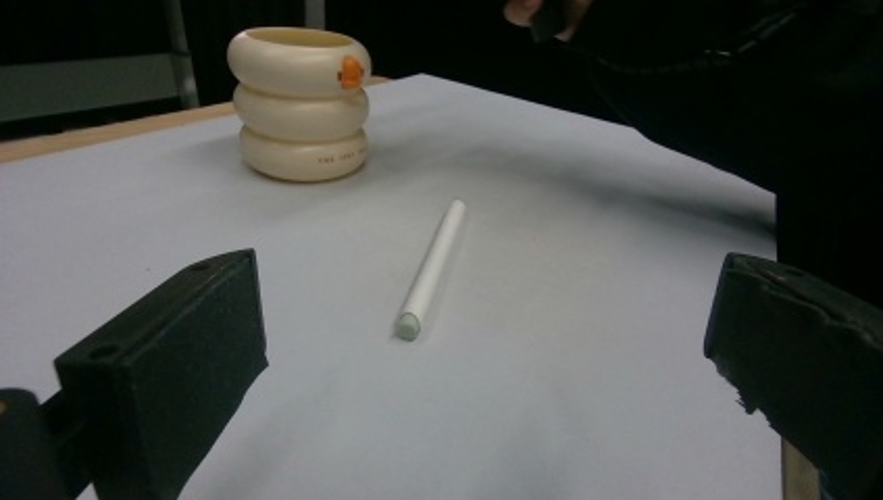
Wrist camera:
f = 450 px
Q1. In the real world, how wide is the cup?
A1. 0.098 m

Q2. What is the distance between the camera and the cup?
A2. 0.304 m

